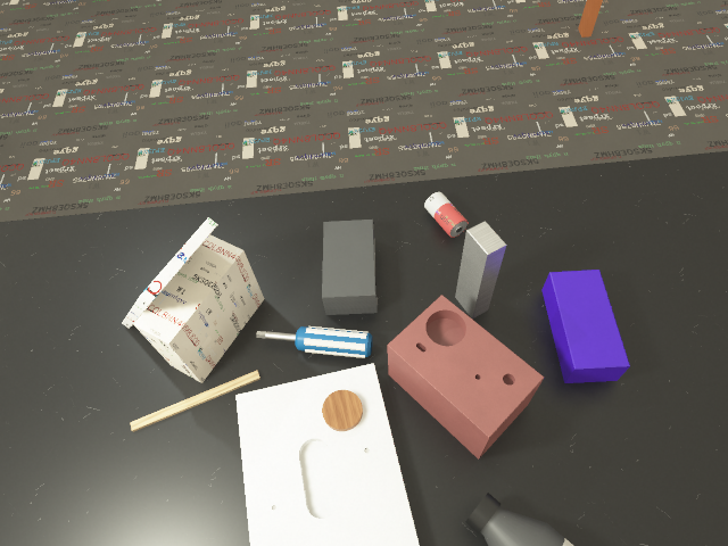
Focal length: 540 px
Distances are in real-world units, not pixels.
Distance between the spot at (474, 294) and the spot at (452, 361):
8.8 cm
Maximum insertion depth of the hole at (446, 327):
1.6 cm
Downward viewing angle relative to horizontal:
57°
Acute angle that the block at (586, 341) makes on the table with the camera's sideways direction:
88°
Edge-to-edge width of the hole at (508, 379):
1.0 cm
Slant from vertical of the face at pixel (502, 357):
90°
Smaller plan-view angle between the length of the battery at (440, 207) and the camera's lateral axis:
59°
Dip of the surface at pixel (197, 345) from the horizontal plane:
90°
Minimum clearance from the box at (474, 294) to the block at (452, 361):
3.3 cm
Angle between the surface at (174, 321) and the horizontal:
0°
